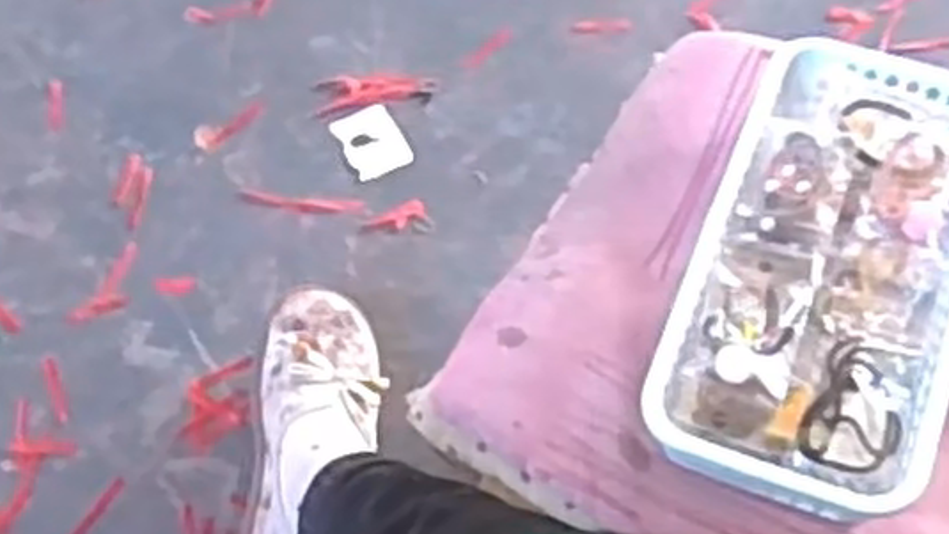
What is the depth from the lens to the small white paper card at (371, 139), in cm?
106.2
